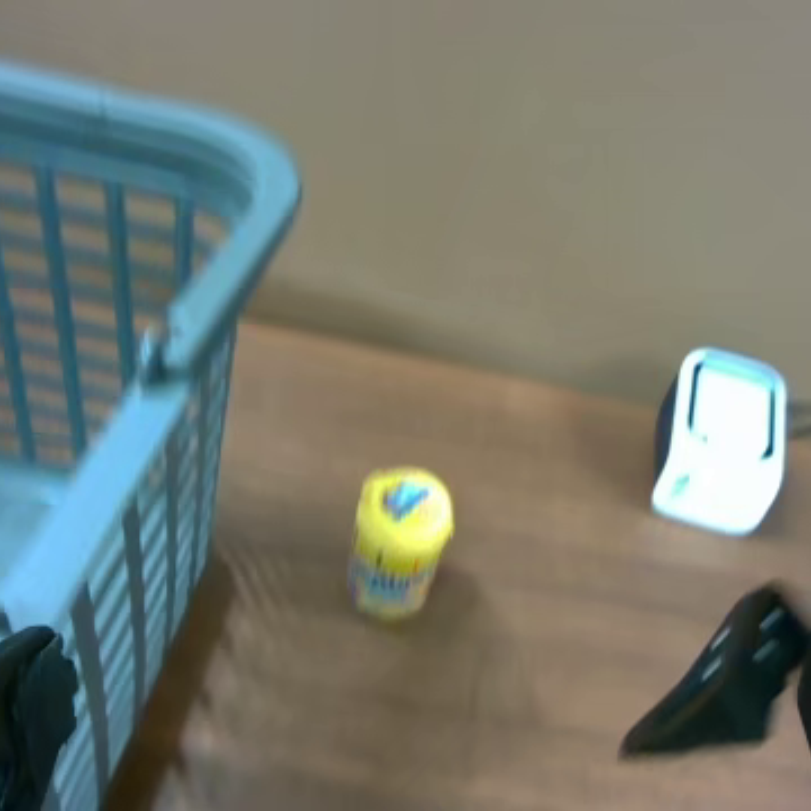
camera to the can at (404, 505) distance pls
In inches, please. 16.9 inches
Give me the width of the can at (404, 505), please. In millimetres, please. 53 millimetres
